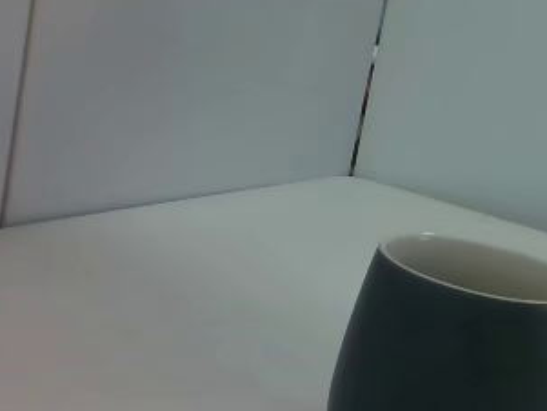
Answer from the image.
Question: The spot at pixel column 315, row 91 and the spot at pixel column 191, row 120: which one is nearer to the camera?
Answer: spot at pixel column 191, row 120

Question: If I'm looking through this camera, how far away is the spot at pixel column 513, row 211 in m? A rough figure will do. Leave out the unit.
Answer: 0.92

Question: From this vantage point, how far off is the spot at pixel column 160, row 311 in m? A rough figure will do. Leave out the unit.
Answer: 0.57

Question: Tell me the distance between the spot at pixel column 160, row 311 and the spot at pixel column 191, row 120. (Unit: m) A rough figure will do. Leave out the unit.
Answer: 0.24

Question: What is the distance between the camera and the spot at pixel column 371, row 110 in m? A rough figure will do. Leave out the unit.
Answer: 0.98

Question: Is the spot at pixel column 62, row 355 at less than 0.77 m from the camera? Answer yes or no.
Answer: Yes.

Question: From the camera, how far is the spot at pixel column 433, row 366 in m? A rough figure will do. Leave out the unit.
Answer: 0.37

